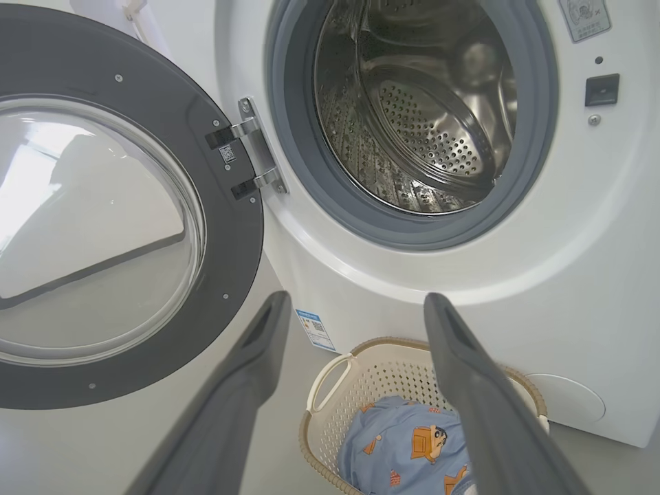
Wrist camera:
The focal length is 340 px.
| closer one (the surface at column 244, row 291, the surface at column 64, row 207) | The surface at column 64, row 207. |
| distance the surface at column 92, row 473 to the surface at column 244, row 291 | 53.9 centimetres. |
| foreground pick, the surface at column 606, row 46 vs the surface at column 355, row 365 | The surface at column 606, row 46. |
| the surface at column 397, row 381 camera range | 56.2 centimetres. |
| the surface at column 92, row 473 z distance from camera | 65.5 centimetres. |
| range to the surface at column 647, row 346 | 31.2 centimetres. |
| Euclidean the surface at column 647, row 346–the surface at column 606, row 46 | 28.3 centimetres. |
